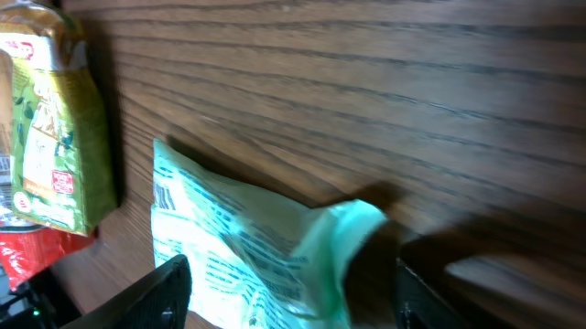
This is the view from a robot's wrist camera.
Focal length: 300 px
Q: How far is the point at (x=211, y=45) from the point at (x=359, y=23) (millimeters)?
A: Around 65 millimetres.
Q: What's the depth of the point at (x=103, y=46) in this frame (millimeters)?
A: Around 178 millimetres.
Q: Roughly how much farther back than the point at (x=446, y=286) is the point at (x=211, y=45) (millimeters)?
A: Around 33 millimetres.
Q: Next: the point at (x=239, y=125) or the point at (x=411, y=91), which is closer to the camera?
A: The point at (x=411, y=91).
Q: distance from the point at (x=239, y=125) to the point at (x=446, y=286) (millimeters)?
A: Around 94 millimetres.
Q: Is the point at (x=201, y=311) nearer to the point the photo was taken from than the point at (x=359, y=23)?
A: Nope.
